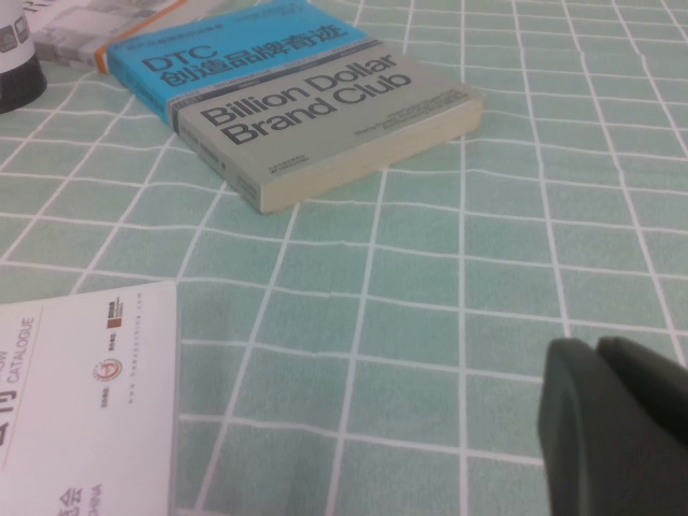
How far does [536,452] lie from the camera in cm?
25.4

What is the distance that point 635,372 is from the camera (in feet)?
0.305

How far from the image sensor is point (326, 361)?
0.949 feet

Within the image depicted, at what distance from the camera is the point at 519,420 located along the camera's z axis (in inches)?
10.43

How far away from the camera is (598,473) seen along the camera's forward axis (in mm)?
54

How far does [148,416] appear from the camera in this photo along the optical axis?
259mm

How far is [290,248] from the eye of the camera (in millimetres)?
351

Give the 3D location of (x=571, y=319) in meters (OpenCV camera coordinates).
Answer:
(0.111, 0.026, 0.309)

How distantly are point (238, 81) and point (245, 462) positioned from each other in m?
0.297

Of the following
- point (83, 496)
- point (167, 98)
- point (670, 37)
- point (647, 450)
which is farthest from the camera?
point (670, 37)

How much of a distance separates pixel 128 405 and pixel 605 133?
35.3 cm

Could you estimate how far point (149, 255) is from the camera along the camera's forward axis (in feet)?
1.139

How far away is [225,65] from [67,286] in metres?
0.226

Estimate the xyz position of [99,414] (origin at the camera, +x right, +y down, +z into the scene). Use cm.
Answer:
(-9.3, 5.9, 25.9)

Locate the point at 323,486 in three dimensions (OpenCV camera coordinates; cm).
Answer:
(-0.5, 8.2, 24.3)

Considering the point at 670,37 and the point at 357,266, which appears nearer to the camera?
the point at 357,266

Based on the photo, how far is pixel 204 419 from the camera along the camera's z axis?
26.6 centimetres

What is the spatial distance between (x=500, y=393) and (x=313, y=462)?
8.5 cm

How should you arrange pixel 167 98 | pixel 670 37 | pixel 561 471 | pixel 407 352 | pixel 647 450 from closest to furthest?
1. pixel 647 450
2. pixel 561 471
3. pixel 407 352
4. pixel 167 98
5. pixel 670 37

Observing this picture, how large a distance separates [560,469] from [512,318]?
211mm

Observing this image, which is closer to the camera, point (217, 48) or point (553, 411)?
point (553, 411)

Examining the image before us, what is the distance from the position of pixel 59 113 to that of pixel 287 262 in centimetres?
24.1

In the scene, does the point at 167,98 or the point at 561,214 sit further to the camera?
the point at 167,98
